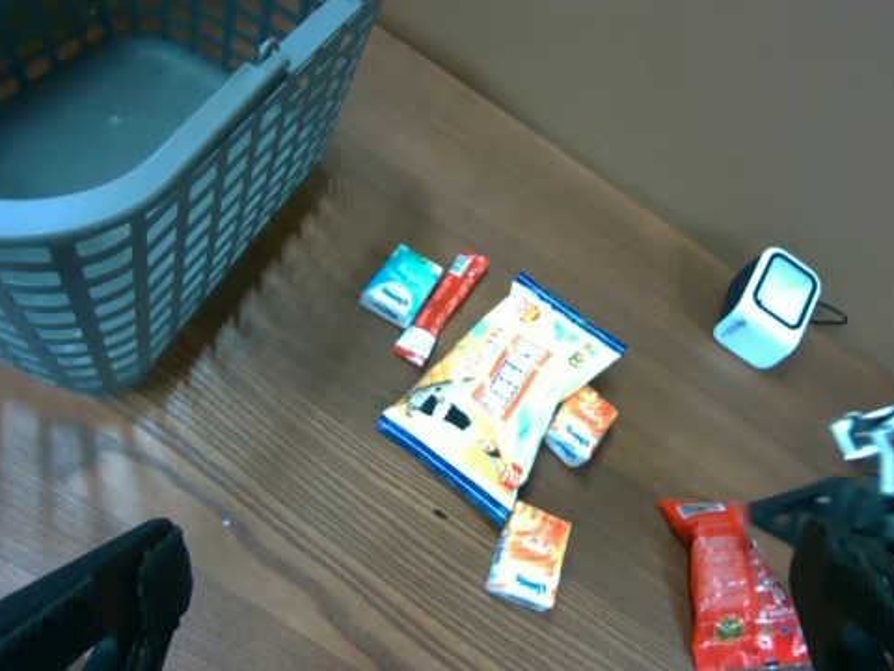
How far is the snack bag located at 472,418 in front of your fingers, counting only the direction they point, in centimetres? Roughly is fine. ~38 cm.
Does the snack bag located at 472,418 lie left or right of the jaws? Left.
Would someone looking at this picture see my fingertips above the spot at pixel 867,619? Yes.
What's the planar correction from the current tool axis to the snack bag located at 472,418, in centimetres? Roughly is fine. Left by 2 cm, down by 23 cm.
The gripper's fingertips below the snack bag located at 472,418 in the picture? Yes.
